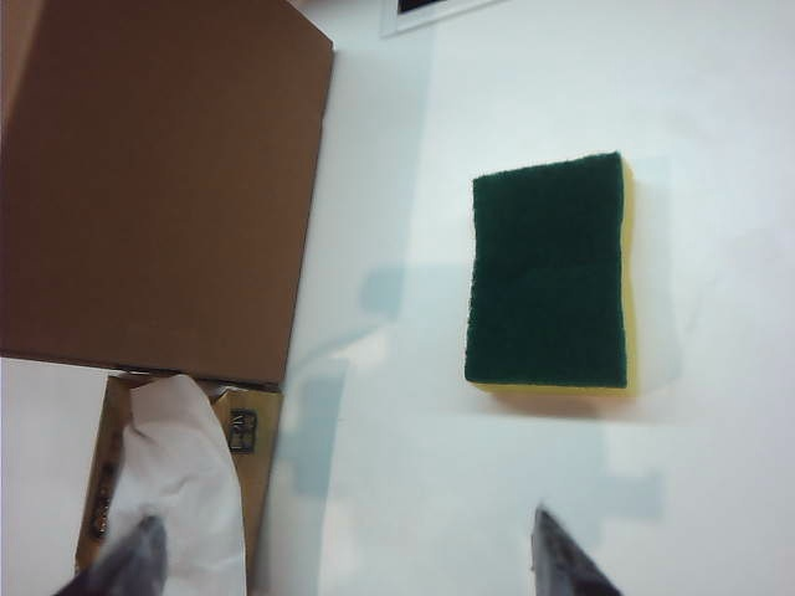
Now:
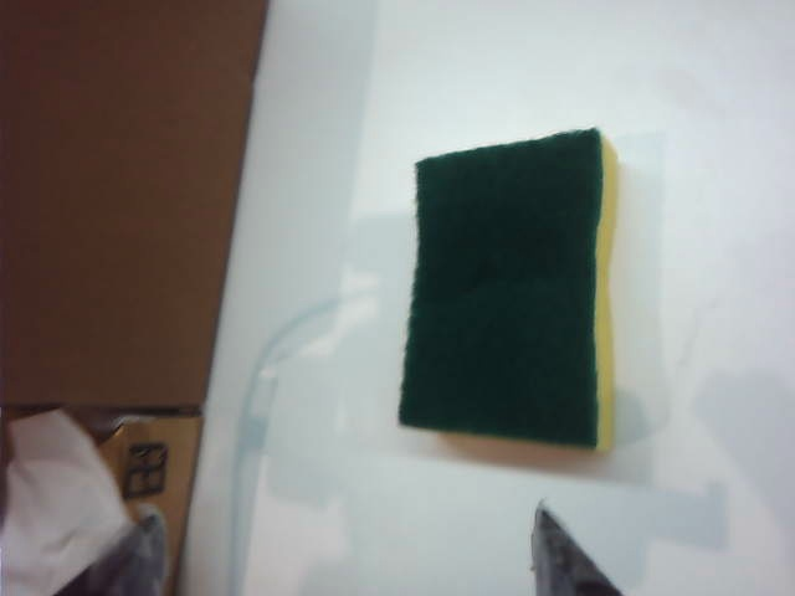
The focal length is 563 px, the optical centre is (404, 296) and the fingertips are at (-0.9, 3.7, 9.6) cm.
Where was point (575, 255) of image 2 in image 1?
[605, 245]
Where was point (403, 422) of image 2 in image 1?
[467, 379]
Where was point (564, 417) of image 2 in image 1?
[600, 367]
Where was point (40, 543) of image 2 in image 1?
[158, 486]
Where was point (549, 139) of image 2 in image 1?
[581, 160]
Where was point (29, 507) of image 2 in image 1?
[145, 458]
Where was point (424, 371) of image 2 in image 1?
[483, 339]
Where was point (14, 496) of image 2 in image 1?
[128, 452]
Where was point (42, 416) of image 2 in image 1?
[166, 380]
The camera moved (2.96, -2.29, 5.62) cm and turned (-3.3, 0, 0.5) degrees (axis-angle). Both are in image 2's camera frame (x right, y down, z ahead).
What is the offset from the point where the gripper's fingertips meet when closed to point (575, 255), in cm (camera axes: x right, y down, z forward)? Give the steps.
Same point in image 1: (605, 245)
Lens distortion: small
Without the rotation = (605, 245) rotated by (3.3, 0, -0.5) degrees = (606, 210)
Parallax in y = 210 - 255 = -45 px
Pixels from centre = 210 - 296 = -86 px
Depth = (focal length * move down - pixels from centre * move ahead) / parallax = (563 * (-2.29) - (-86) * 5.62) / (-45) = (-1289.27 - (-483.32)) / (-45) = -805.95 / (-45) = 17.9 cm
Right of the camera = (x - centre x) * depth / focal length = (575 - 404) * 17.9 / 563 = 5.4 cm
Down from the camera = (y - centre y) * depth / focal length = (255 - 296) * 17.9 / 563 = -1.3 cm
From the fingertips = (right, down, depth) - fingertips = (5.4, -1.3, 17.9) - (-0.9, 3.7, 9.6) = (6.3, -5.0, 8.3) cm
Between the fingers? no
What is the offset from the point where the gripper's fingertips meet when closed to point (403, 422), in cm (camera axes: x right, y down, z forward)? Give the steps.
Same point in image 1: (467, 379)
Lens distortion: small
Without the rotation = (467, 379) rotated by (3.3, 0, -0.5) degrees = (467, 346)
Parallax in y = 346 - 422 = -76 px
Pixels from centre = 346 - 296 = 50 px
Depth = (focal length * move down - pixels from centre * move ahead) / parallax = (563 * (-2.29) - 50 * 5.62) / (-76) = (-1289.27 - 281) / (-76) = -1570.27 / (-76) = 20.7 cm
Right of the camera = (x - centre x) * depth / focal length = (403 - 404) * 20.7 / 563 = 0.0 cm
Down from the camera = (y - centre y) * depth / focal length = (422 - 296) * 20.7 / 563 = 4.6 cm
From the fingertips = (right, down, depth) - fingertips = (0.0, 4.6, 20.7) - (-0.9, 3.7, 9.6) = (0.9, 0.9, 11.1) cm
Between the fingers? no
